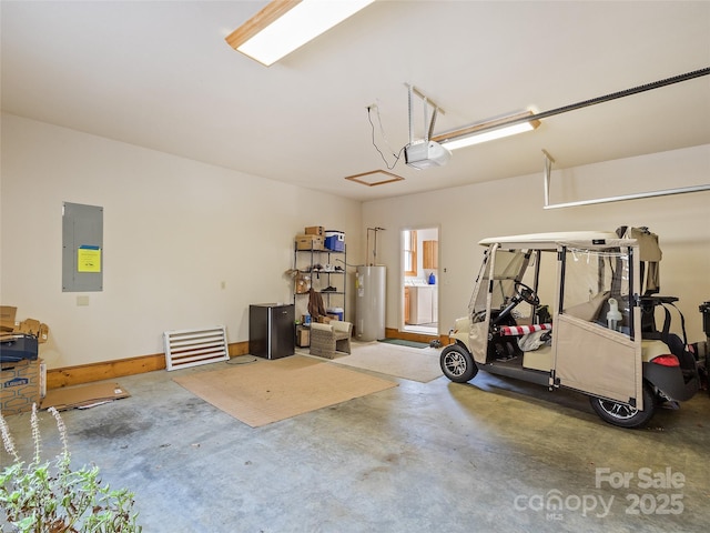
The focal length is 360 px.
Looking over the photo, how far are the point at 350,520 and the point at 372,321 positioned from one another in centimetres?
530

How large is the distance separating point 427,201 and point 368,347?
3.05m

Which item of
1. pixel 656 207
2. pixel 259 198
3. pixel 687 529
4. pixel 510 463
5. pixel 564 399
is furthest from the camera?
pixel 259 198

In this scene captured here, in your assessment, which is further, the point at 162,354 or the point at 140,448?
the point at 162,354

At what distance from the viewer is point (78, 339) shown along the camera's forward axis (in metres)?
4.29

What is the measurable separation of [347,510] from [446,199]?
5723 millimetres

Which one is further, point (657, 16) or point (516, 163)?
point (516, 163)

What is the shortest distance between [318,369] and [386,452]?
2.45 metres

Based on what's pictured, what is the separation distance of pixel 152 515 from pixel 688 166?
6.53m

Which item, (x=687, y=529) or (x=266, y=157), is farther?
(x=266, y=157)

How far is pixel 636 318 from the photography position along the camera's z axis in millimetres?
3043

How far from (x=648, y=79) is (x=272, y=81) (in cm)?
317

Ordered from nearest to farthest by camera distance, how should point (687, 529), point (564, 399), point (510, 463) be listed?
point (687, 529)
point (510, 463)
point (564, 399)

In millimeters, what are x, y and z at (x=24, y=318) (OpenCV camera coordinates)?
(-3610, 564, 3926)

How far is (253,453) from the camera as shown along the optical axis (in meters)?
2.72

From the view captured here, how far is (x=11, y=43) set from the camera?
2.66m

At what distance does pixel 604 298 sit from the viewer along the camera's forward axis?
3.31 metres

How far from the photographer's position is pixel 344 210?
7.80 m

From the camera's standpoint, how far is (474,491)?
227cm

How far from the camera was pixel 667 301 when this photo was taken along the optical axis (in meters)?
3.37

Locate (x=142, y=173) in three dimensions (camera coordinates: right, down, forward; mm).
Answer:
(-2862, -1248, 4836)

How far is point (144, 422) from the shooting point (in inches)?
128

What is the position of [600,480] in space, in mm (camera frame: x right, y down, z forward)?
(1650, 1434, 2410)
